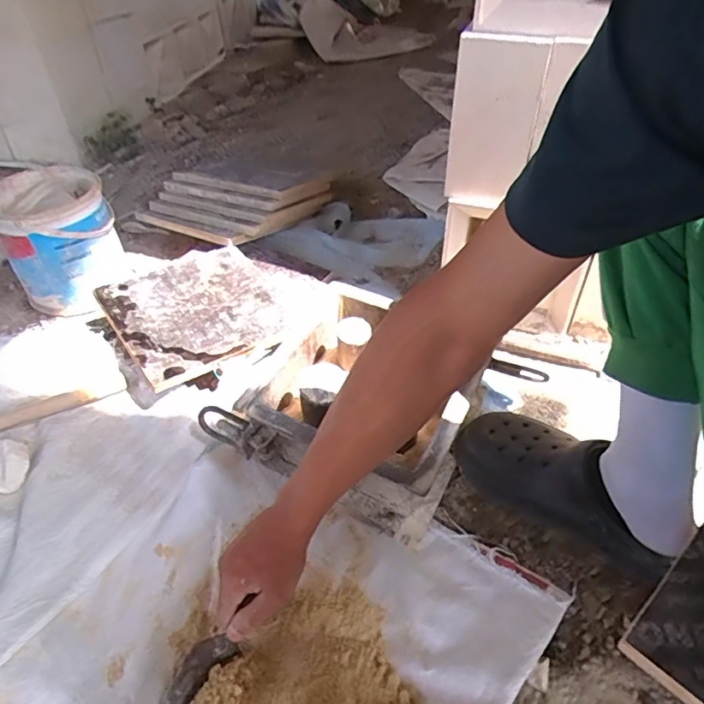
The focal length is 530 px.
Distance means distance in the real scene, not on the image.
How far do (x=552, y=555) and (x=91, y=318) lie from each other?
771 mm

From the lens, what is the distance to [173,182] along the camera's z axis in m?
1.022

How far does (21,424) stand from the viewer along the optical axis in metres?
0.694

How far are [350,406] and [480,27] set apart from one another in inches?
18.63

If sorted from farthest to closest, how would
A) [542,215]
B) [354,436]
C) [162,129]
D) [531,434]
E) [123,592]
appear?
[162,129] > [531,434] > [123,592] > [354,436] > [542,215]

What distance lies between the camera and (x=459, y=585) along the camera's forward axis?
0.555m

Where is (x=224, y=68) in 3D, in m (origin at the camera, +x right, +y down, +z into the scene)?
(-0.478, -1.067, 1.974)

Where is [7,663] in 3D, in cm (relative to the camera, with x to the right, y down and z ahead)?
(-32.3, 29.2, 49.2)

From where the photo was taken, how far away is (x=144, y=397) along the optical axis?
28.96 inches

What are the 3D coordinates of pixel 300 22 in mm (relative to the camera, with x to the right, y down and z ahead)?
(-235, -1493, 2381)

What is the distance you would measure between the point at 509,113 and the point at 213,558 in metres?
0.622

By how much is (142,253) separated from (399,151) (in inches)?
29.06

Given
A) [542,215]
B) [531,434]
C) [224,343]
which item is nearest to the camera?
[542,215]

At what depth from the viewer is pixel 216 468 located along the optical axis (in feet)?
2.145

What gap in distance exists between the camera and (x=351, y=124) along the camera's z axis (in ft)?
5.164

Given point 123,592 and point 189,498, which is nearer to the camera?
point 123,592

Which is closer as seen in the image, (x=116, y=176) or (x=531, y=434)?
(x=531, y=434)

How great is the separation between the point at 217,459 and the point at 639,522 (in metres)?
0.477

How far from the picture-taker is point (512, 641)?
1.634 feet

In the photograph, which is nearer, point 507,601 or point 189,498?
point 507,601

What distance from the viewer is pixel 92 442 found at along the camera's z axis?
2.247 feet

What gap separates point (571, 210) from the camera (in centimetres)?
29.3

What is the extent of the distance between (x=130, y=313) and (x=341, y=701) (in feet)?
1.882
